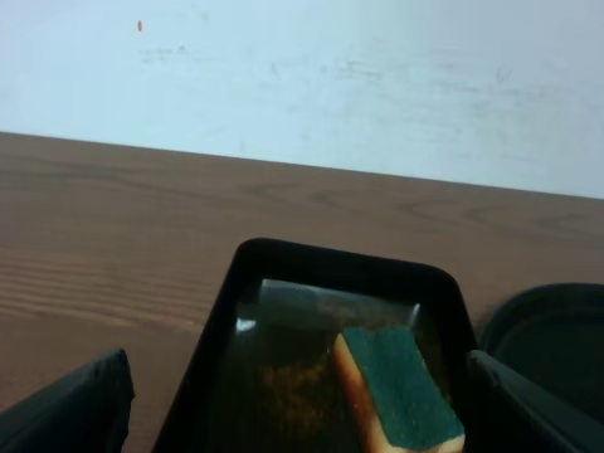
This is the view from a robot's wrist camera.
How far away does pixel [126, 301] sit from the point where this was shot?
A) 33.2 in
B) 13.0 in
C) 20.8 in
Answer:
B) 13.0 in
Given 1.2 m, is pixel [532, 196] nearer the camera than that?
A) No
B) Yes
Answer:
B) Yes
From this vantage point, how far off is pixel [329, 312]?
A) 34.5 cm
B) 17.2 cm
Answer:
A) 34.5 cm
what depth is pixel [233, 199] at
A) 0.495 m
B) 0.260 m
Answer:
A) 0.495 m
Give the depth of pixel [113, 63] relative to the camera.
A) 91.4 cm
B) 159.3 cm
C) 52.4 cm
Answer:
C) 52.4 cm
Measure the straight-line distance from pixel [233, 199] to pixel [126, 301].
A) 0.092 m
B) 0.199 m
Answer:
B) 0.199 m
